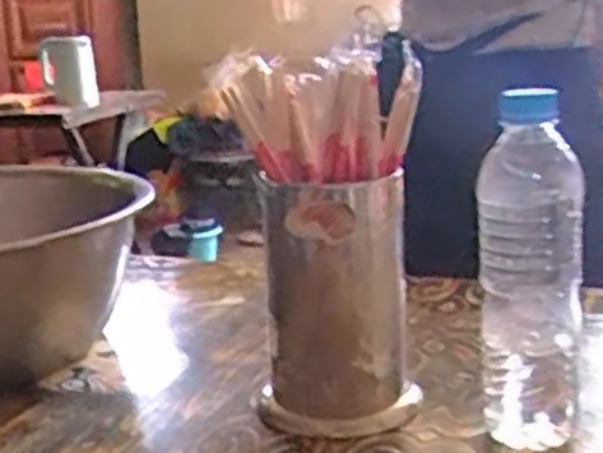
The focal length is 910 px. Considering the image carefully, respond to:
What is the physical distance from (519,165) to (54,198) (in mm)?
514

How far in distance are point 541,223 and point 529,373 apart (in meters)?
0.095

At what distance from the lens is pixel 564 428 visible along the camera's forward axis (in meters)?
0.585

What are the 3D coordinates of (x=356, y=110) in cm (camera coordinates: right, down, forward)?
(3.6, -7.6, 59.6)

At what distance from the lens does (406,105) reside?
0.601 meters

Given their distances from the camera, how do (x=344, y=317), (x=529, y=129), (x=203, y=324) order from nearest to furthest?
(x=529, y=129) → (x=344, y=317) → (x=203, y=324)

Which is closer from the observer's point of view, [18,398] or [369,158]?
[369,158]

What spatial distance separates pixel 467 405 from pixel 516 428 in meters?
0.071

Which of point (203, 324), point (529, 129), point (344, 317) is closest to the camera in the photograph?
point (529, 129)

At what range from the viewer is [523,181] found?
21.98 inches

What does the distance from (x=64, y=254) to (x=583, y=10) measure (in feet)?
3.364

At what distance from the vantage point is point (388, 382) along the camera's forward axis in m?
0.678

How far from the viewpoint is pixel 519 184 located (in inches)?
22.08

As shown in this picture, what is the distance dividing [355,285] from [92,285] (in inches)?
10.31

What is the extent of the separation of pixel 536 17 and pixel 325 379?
1193 mm

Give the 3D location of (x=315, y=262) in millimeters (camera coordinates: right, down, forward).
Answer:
(10, 25, 628)

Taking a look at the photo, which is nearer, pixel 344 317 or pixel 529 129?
pixel 529 129

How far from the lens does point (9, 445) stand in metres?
0.638

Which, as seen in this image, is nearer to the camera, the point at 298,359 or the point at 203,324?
the point at 298,359

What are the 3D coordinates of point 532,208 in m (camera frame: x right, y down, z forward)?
(0.140, -0.011, 0.551)

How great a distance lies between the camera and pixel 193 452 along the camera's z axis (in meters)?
0.610

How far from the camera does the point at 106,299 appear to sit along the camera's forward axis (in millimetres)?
809

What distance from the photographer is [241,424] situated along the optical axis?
0.647 m
